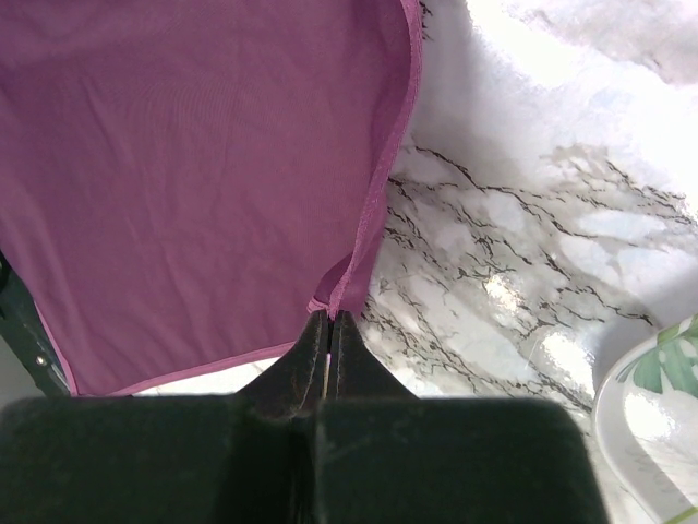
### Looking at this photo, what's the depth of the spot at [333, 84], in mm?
208 millimeters

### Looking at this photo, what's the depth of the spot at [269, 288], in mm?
269 millimeters

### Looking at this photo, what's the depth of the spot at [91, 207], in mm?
334 millimeters

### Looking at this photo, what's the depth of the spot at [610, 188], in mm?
166 millimeters

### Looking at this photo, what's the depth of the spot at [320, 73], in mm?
209 millimeters

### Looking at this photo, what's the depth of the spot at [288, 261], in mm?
255 millimeters

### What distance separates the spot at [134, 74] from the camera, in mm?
268 millimeters

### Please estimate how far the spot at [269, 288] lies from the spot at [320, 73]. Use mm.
129 millimeters

